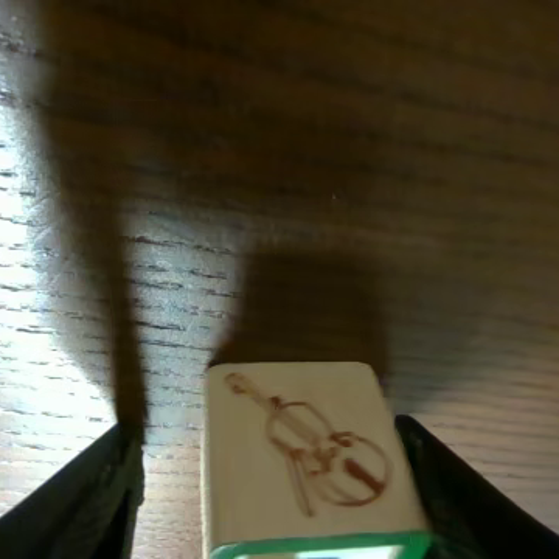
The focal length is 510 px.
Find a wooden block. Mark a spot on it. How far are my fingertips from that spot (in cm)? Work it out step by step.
Where the fingertips would meet: pixel (253, 462), depth ~ 9.5 cm
Wooden block: pixel (309, 486), depth ~ 7.0 cm
Forward = object depth - fingertip depth = 7.0 - 9.5 = -2.5 cm
Right of the fingertips ~ 0.8 cm
Down from the fingertips ~ -0.6 cm
Straight-line distance = sqrt(forward**2 + right**2 + down**2) = sqrt((-2.5)**2 + 0.8**2 + (-0.6)**2) = 2.7 cm
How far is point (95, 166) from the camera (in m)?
0.063
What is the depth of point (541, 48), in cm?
6.0
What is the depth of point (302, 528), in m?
0.066
